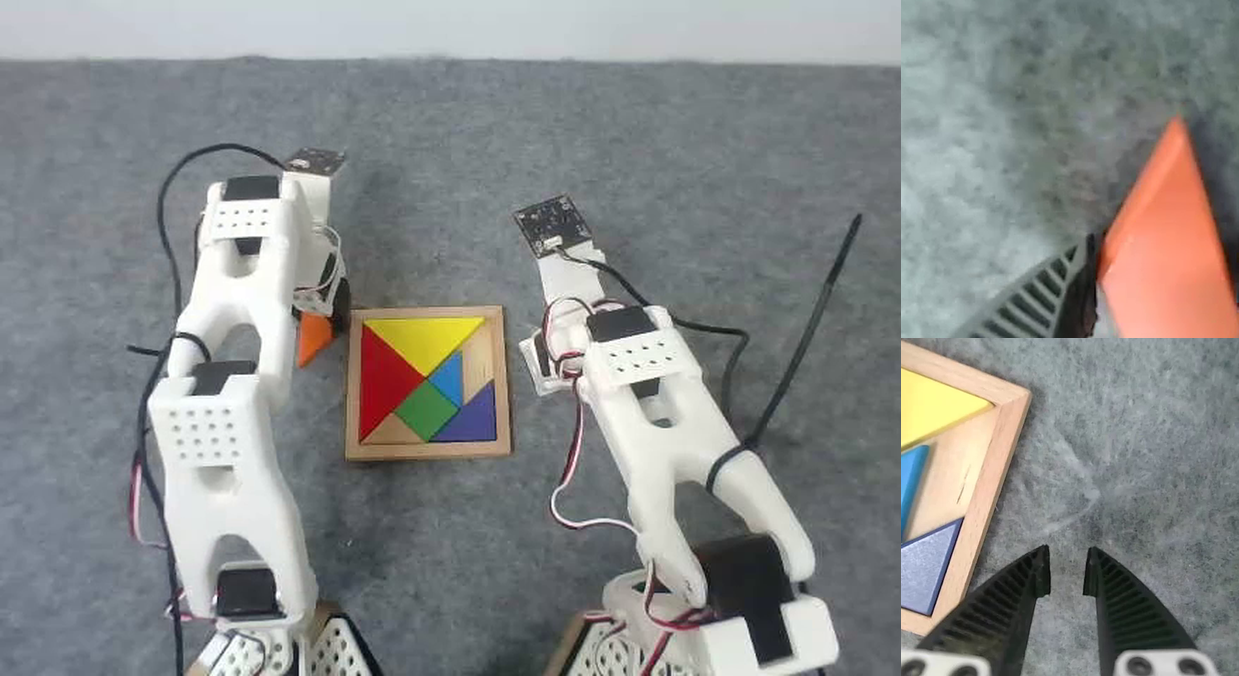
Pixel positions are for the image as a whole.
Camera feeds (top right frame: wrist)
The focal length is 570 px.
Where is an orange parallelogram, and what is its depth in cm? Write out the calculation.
Location: (1169, 277)
Edges: (1102, 290), (1223, 254)
Span in pixels = √((1223 - 1102)² + (290 - 254)²) = 126 px
Real span ≈ 2.4 cm
Distance = focal length · real span / span in pixels = 570 · 2.4 / 126 = 10.9 cm
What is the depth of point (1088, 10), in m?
0.091
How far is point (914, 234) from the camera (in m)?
0.112
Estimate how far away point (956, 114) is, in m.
0.099
